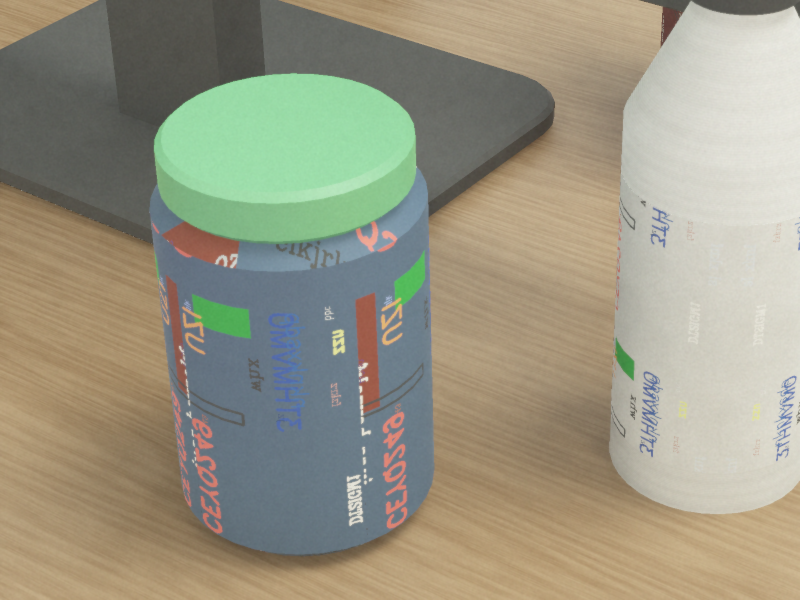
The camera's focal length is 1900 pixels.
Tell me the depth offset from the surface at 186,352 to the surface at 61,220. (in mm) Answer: about 187 millimeters
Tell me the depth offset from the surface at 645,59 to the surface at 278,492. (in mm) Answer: about -271 millimeters
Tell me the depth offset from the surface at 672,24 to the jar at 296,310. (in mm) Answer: about -251 millimeters
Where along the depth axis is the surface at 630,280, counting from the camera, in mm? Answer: about 520 millimeters
